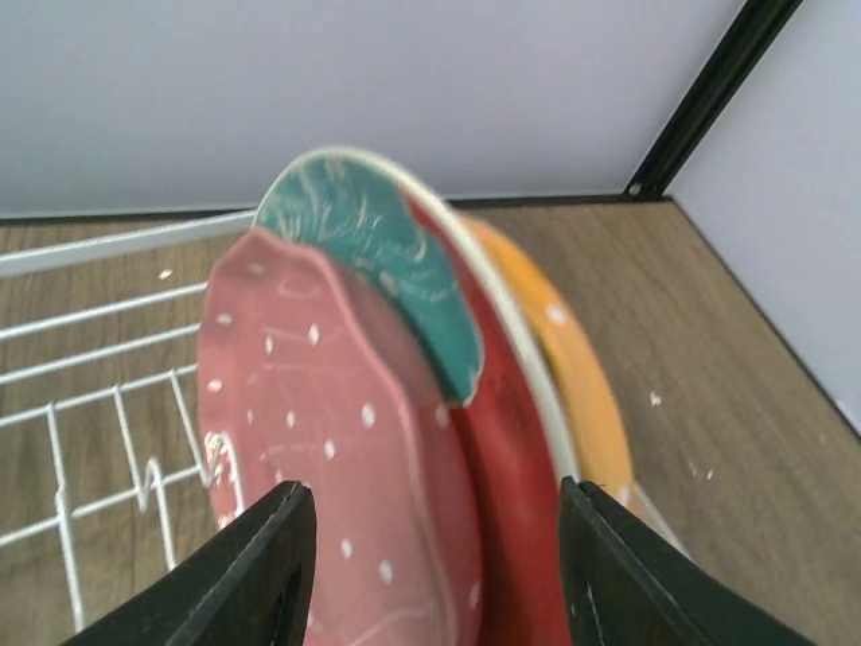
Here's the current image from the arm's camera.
Question: Starting at the middle of the photo, does the path to the orange plate located at (579, 369) head towards or away from the left border?
Answer: Away from

Question: Which direction, right or left, would you tug the orange plate located at (579, 369) to get it farther from the middle of the image?
Answer: Right

